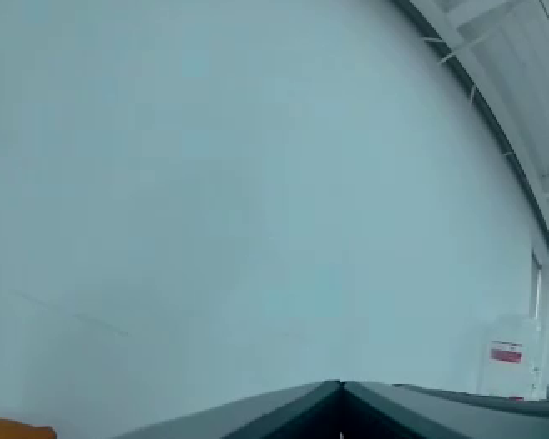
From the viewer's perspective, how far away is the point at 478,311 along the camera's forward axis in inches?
39.52

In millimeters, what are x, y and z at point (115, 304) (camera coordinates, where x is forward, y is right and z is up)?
(464, -319, -154)

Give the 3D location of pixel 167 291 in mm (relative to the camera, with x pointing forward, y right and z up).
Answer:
(510, -224, -141)

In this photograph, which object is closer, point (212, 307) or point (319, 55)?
point (212, 307)

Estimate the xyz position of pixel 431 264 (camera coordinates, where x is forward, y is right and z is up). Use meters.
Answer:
(0.876, 0.631, -0.173)

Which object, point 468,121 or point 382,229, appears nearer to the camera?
point 382,229

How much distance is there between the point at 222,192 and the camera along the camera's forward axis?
1.961 feet

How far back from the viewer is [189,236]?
551 mm

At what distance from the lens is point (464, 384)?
0.861 metres

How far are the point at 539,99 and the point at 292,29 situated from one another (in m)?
1.880

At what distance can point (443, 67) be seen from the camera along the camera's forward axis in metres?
1.295

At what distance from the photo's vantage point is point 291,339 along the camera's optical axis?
588 mm

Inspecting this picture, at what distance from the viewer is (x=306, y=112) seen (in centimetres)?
74.3

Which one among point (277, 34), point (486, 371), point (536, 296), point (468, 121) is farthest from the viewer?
point (536, 296)

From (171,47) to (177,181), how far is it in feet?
1.191

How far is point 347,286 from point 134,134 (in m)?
0.658

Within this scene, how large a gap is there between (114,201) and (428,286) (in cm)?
103.3

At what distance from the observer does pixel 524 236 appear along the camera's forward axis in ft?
5.233

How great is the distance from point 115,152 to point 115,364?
0.421 m

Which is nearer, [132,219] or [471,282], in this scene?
[132,219]

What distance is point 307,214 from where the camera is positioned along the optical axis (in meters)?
0.681

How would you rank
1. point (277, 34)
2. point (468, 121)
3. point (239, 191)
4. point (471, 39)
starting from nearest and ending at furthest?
point (239, 191), point (277, 34), point (471, 39), point (468, 121)

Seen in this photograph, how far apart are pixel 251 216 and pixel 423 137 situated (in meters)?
0.898
